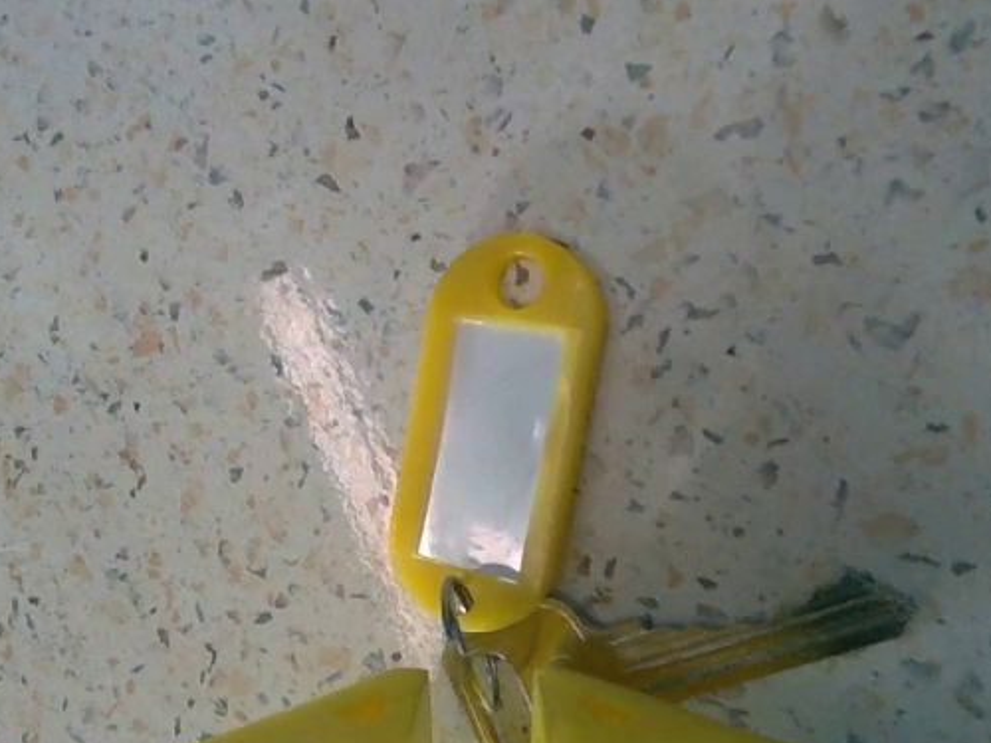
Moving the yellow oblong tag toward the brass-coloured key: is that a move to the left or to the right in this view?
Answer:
Right.
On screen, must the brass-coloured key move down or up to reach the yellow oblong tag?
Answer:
Up.
